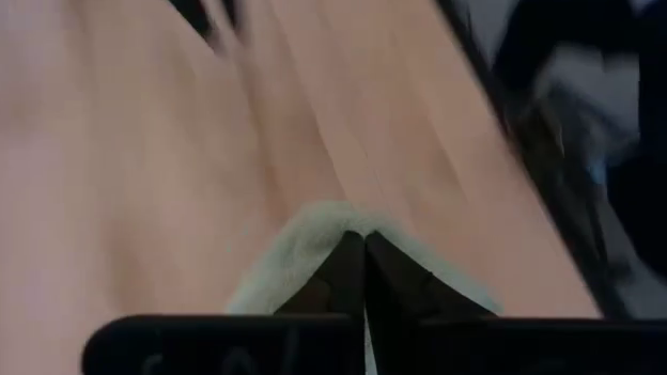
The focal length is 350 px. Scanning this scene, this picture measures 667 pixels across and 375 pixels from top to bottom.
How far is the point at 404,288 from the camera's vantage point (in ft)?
0.222

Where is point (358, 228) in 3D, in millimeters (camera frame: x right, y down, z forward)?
(20, 33, 277)

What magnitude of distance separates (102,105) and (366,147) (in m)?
0.239

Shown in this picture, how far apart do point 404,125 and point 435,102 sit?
38 millimetres

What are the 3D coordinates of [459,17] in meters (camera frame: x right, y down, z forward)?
(0.125, -0.169, 0.343)

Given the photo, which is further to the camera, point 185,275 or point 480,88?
point 480,88

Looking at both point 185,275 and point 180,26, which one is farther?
point 180,26

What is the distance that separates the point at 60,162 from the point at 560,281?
421mm

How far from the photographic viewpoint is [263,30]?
1.105 feet

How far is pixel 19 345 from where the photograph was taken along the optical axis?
0.249 meters

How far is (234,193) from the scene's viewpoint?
285 millimetres

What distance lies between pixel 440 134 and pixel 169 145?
0.236 m

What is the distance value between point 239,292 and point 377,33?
0.873 feet

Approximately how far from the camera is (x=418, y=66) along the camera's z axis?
325 millimetres

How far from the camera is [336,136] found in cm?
30.2

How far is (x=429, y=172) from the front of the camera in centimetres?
29.2

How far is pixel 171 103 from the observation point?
0.311 metres

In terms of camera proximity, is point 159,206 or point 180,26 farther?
point 180,26

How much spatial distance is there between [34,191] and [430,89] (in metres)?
0.350

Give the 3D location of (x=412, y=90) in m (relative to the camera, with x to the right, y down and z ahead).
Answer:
(0.072, -0.089, 0.317)

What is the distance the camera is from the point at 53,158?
295mm
